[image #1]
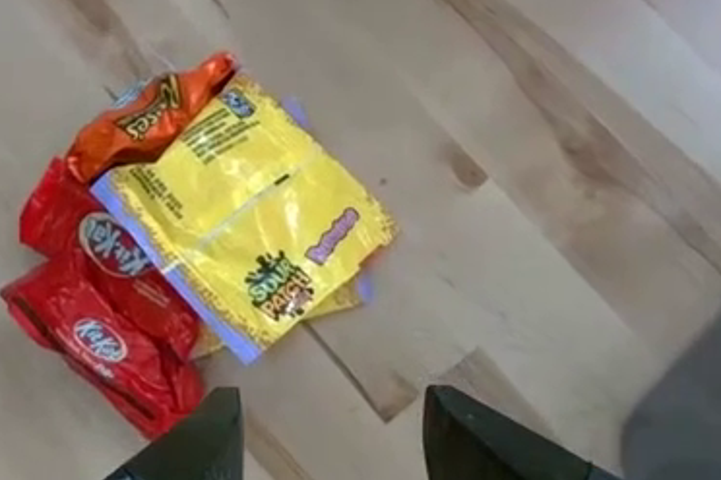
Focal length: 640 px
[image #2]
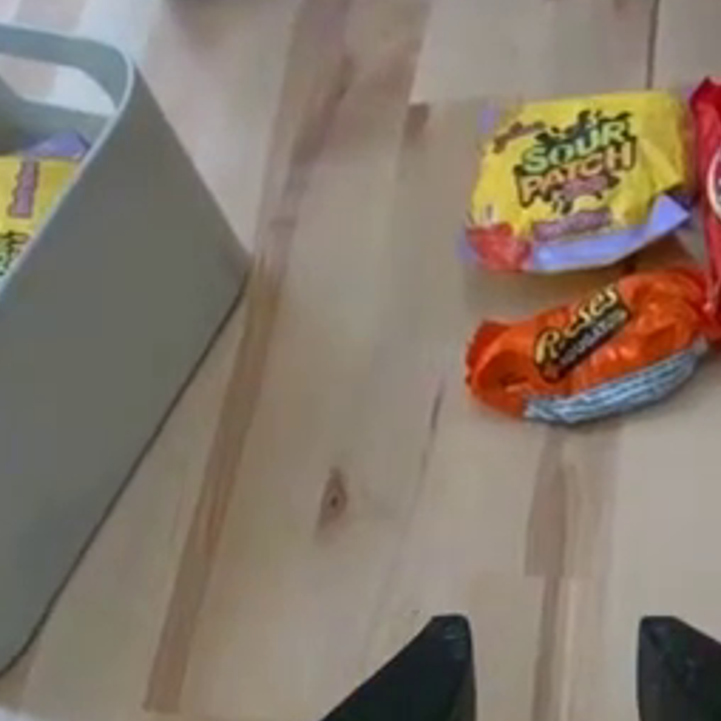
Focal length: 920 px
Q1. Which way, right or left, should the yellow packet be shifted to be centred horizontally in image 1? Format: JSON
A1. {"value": "right"}

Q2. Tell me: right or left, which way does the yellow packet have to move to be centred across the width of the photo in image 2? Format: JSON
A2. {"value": "left"}

